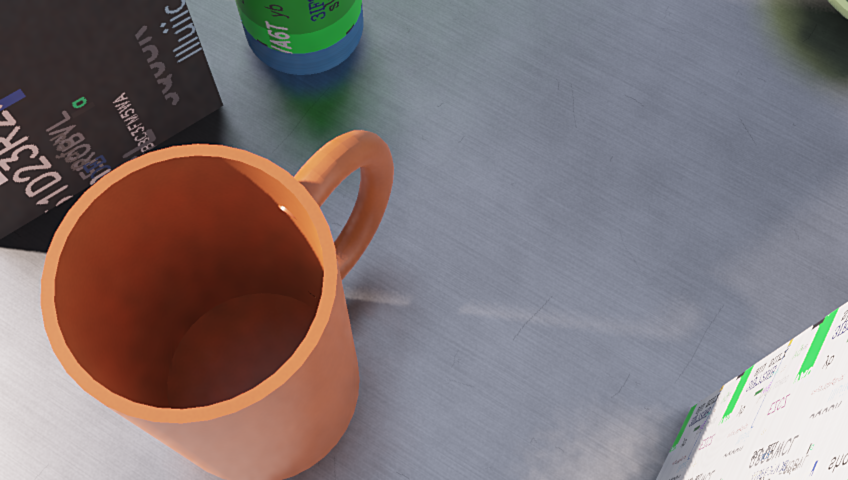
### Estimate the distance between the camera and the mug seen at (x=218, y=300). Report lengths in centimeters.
31.4 cm

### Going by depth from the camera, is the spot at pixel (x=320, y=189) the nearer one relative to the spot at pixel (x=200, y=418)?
no

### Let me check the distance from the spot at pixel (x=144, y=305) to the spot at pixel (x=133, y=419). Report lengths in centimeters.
7.4 cm

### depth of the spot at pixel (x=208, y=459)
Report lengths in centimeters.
25.0 cm

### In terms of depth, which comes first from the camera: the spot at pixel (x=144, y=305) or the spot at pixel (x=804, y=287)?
the spot at pixel (x=144, y=305)

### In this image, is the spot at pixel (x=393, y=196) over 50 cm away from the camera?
no

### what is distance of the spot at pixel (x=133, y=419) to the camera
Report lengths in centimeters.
20.3 cm

